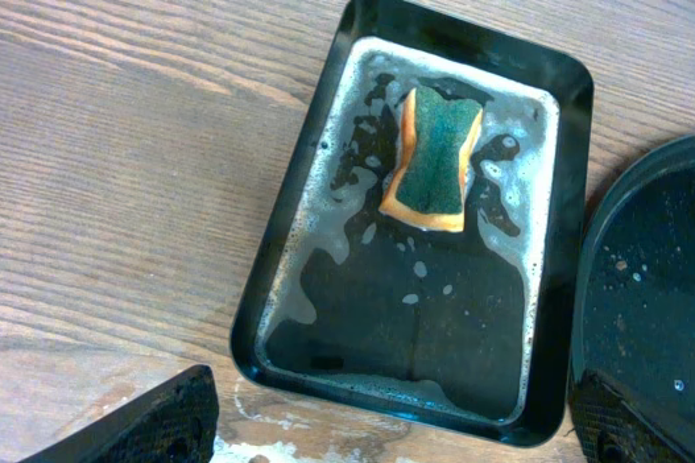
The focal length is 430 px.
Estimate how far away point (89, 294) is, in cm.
24.8
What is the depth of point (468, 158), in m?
0.315
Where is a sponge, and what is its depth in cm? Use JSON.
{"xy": [441, 123], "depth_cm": 28.5}
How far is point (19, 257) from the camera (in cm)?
24.7
